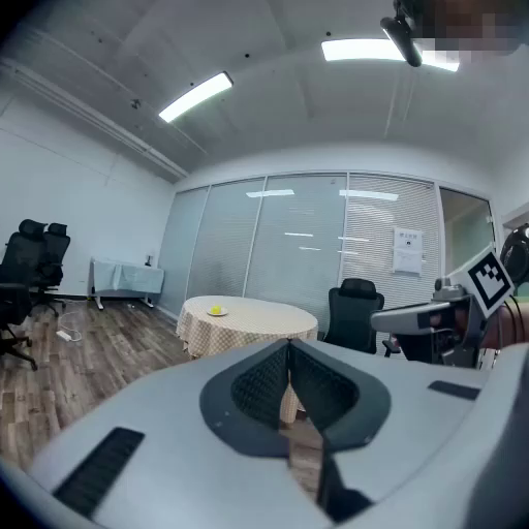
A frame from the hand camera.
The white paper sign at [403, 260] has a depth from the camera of 136.5 centimeters.
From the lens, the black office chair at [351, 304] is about 135.1 centimeters away.
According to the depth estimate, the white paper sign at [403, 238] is 138.9 centimeters from the camera.
